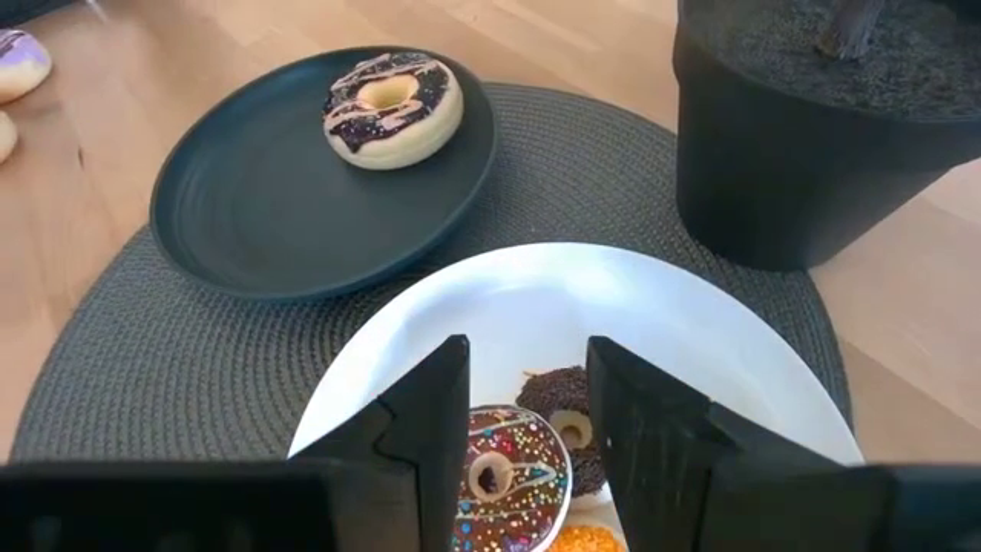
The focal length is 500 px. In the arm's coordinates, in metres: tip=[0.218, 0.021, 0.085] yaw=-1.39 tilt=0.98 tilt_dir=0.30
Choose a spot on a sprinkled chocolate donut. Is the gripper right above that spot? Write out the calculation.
Sprinkled chocolate donut: pixel (500, 479)
Spot straight below the gripper: (556, 436)
Offset right in the picture ≈ -0.018 m
Offset up in the picture ≈ -0.011 m
Picture right, in the arm's axes = (cos(yaw), sin(yaw)) = (cos(-1.39), sin(-1.39)) = (0.180, -0.984)
Picture up, in the arm's axes = (-sin(yaw), cos(yaw)) = (0.984, 0.180)
Move = offset right × picture right + offset up × picture up = -0.018 × (0.180, -0.984) + (-0.011) × (0.984, 0.180) = (-0.014, 0.016) m
Goal = tip + move = (0.218, 0.021) + (-0.014, 0.016) = (0.204, 0.037) m
Distance to move = √((-0.014)² + 0.016²) = 0.021 m
Lined up (within 0.02 m)? 0.021 ≥ 0.02, so no
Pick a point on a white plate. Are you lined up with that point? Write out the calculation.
White plate: pixel (675, 330)
Spot straight below the gripper: (556, 436)
Offset right in the picture ≈ 0.050 m
Offset up in the picture ≈ 0.054 m
Picture right, in the arm's axes = (cos(yaw), sin(yaw)) = (cos(-1.39), sin(-1.39)) = (0.180, -0.984)
Picture up, in the arm's axes = (-sin(yaw), cos(yaw)) = (0.984, 0.180)
Move = offset right × picture right + offset up × picture up = 0.050 × (0.180, -0.984) + 0.054 × (0.984, 0.180) = (0.062, -0.039) m
Goal = tip + move = (0.218, 0.021) + (0.062, -0.039) = (0.280, -0.018) m
Distance to move = √(0.062² + (-0.039)²) = 0.073 m
Lined up (within 0.02 m)? 0.073 ≥ 0.02, so no
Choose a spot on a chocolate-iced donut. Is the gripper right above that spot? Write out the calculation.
Chocolate-iced donut: pixel (393, 108)
Spot straight below the gripper: (556, 436)
Offset right in the picture ≈ -0.078 m
Offset up in the picture ≈ 0.189 m
Picture right, in the arm's axes = (cos(yaw), sin(yaw)) = (cos(-1.39), sin(-1.39)) = (0.180, -0.984)
Picture up, in the arm's axes = (-sin(yaw), cos(yaw)) = (0.984, 0.180)
Move = offset right × picture right + offset up × picture up = -0.078 × (0.180, -0.984) + 0.189 × (0.984, 0.180) = (0.172, 0.111) m
Goal = tip + move = (0.218, 0.021) + (0.172, 0.111) = (0.390, 0.132) m
Distance to move = √(0.172² + 0.111²) = 0.205 m
Lined up (within 0.02 m)? 0.205 ≥ 0.02, so no
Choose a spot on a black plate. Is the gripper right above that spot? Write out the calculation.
Black plate: pixel (246, 198)
Spot straight below the gripper: (556, 436)
Offset right in the picture ≈ -0.175 m
Offset up in the picture ≈ 0.160 m
Picture right, in the arm's axes = (cos(yaw), sin(yaw)) = (cos(-1.39), sin(-1.39)) = (0.180, -0.984)
Picture up, in the arm's axes = (-sin(yaw), cos(yaw)) = (0.984, 0.180)
Move = offset right × picture right + offset up × picture up = -0.175 × (0.180, -0.984) + 0.160 × (0.984, 0.180) = (0.126, 0.201) m
Goal = tip + move = (0.218, 0.021) + (0.126, 0.201) = (0.344, 0.222) m
Distance to move = √(0.126² + 0.201²) = 0.237 m
Lined up (within 0.02 m)? 0.237 ≥ 0.02, so no
